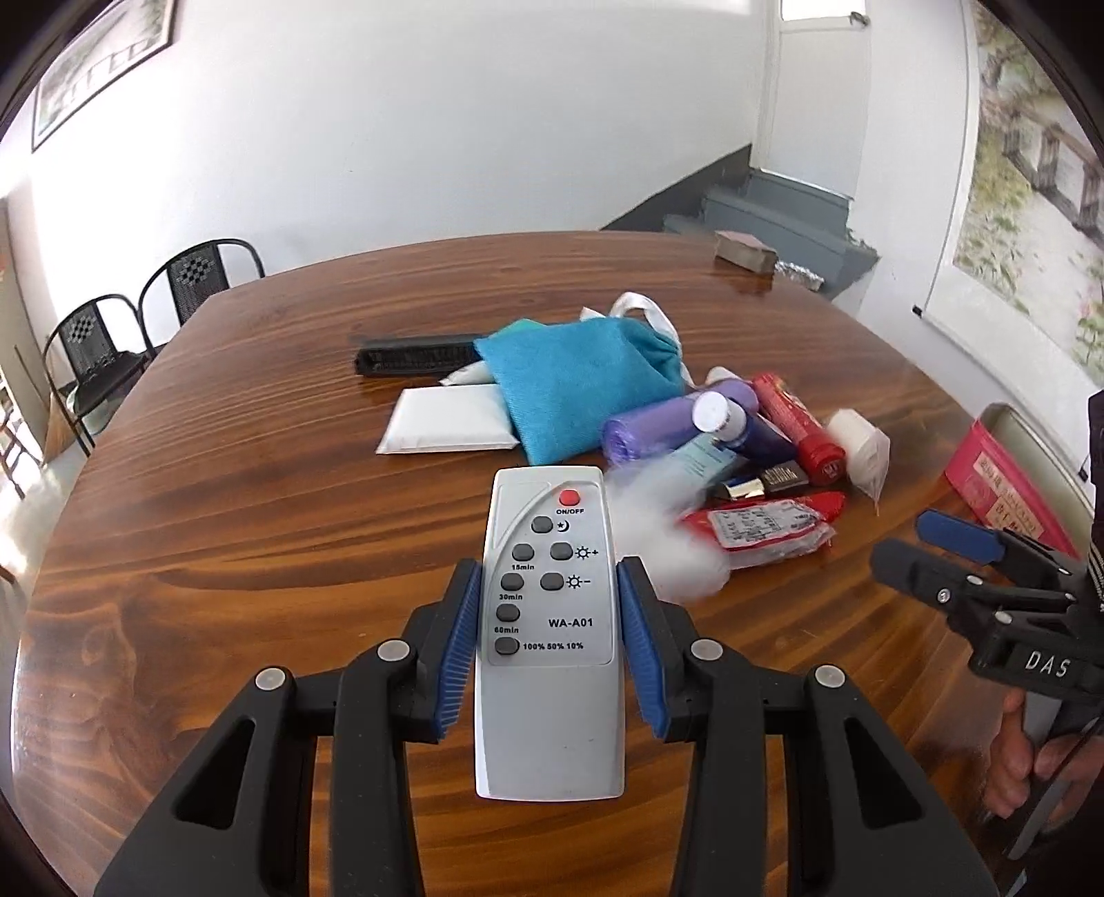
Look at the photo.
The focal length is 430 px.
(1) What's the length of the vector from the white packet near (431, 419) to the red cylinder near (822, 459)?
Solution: Roughly 23.8 centimeters.
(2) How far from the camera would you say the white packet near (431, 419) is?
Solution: Roughly 24.6 centimeters.
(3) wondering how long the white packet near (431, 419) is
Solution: Roughly 7.3 centimeters.
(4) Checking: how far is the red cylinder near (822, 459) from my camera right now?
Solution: Roughly 21.9 centimeters.
